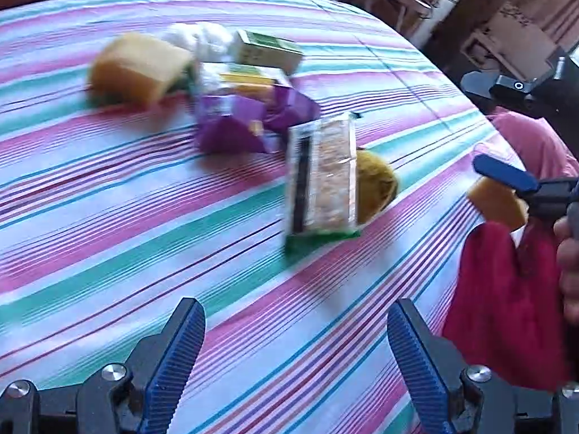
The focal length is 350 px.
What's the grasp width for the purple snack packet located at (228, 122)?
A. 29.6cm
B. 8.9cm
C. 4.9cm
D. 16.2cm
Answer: C
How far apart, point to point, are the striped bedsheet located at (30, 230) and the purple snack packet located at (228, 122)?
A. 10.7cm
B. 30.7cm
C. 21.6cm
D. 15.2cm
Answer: D
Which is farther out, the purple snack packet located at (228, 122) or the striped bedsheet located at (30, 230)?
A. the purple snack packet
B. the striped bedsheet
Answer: A
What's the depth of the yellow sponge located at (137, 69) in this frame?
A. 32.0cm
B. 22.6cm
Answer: B
